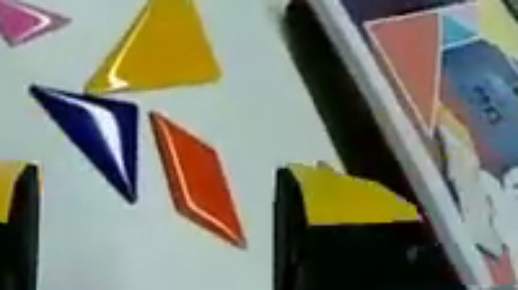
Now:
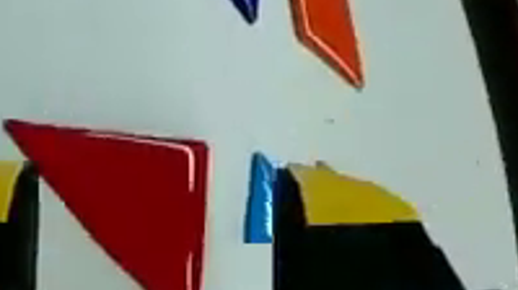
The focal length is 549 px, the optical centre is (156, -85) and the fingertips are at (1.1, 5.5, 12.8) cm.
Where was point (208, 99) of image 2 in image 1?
[99, 276]
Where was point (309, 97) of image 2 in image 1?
[196, 261]
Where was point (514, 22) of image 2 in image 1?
[388, 166]
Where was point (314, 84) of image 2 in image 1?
[199, 250]
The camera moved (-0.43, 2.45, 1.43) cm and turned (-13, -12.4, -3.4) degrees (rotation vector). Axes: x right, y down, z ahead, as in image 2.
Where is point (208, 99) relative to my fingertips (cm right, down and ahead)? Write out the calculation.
In image 1: (99, 276)
Lens distortion: too large to triangulate
Depth by eye ≈ 15.9 cm
Right of the camera ≈ 1.5 cm
Down from the camera ≈ 5.5 cm
From the fingertips = (right, down, depth) - fingertips = (1.5, 5.5, 15.9) - (1.1, 5.5, 12.8) = (0.4, 0.0, 3.1) cm
Between the fingers? no
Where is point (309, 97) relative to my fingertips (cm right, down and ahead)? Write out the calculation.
In image 1: (196, 261)
Lens distortion: too large to triangulate
Depth by eye ≈ 16.4 cm
Right of the camera ≈ 4.9 cm
Down from the camera ≈ 5.8 cm
From the fingertips = (right, down, depth) - fingertips = (4.9, 5.8, 16.4) - (1.1, 5.5, 12.8) = (3.8, 0.3, 3.6) cm
Between the fingers? no
